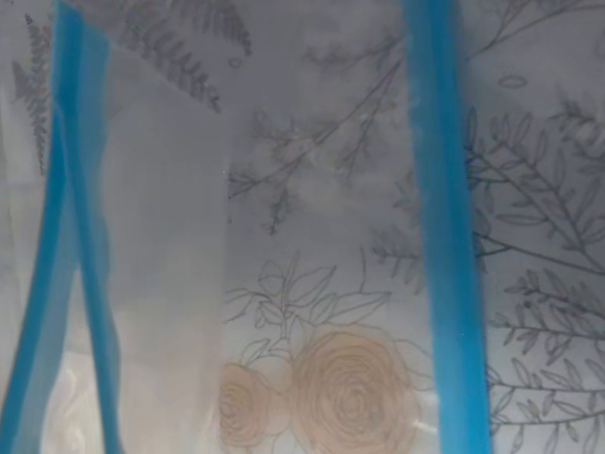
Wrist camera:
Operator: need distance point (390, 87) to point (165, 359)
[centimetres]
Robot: 11.1
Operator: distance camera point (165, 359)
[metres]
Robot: 0.200
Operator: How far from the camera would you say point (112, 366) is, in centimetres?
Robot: 21.3
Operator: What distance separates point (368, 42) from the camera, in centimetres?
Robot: 16.6
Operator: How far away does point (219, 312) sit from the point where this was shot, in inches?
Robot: 7.4
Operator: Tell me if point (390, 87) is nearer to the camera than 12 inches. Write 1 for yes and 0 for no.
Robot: 1
